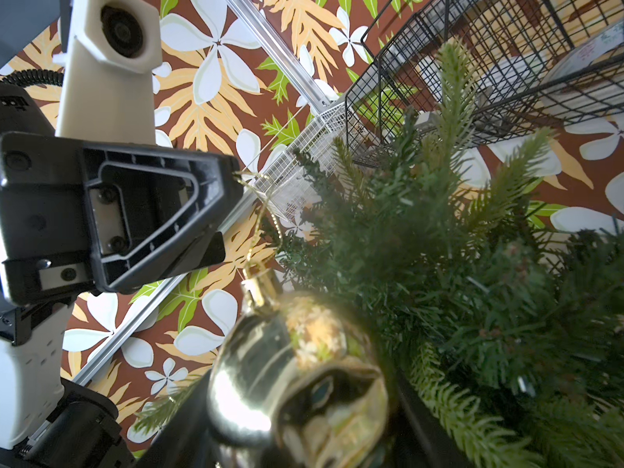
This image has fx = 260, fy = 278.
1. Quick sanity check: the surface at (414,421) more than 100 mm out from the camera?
No
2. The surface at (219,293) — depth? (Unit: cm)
About 68.9 cm
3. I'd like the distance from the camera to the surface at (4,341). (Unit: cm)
About 19.6 cm
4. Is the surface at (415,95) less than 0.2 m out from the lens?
No
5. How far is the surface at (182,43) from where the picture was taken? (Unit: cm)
About 60.7 cm
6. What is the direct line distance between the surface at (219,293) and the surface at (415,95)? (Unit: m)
About 0.611 m
